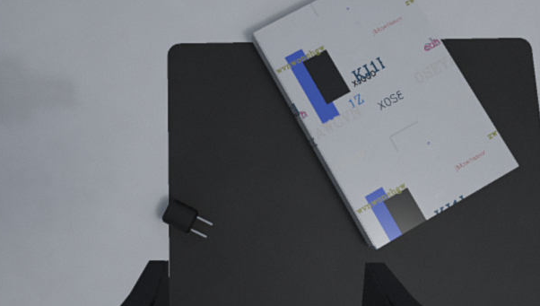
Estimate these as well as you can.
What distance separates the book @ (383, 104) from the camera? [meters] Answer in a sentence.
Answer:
The range from the camera to the book @ (383, 104) is 0.455 m.
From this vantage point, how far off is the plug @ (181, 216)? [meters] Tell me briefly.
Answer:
The plug @ (181, 216) lies at roughly 0.424 m from the camera.
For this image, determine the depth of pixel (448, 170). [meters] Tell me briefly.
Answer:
The camera depth at pixel (448, 170) is 0.456 m.
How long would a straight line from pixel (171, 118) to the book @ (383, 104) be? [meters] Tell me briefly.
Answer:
From pixel (171, 118) to the book @ (383, 104) it is 0.208 m.
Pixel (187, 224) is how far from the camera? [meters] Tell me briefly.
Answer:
Pixel (187, 224) appears at a camera distance of 0.424 m.
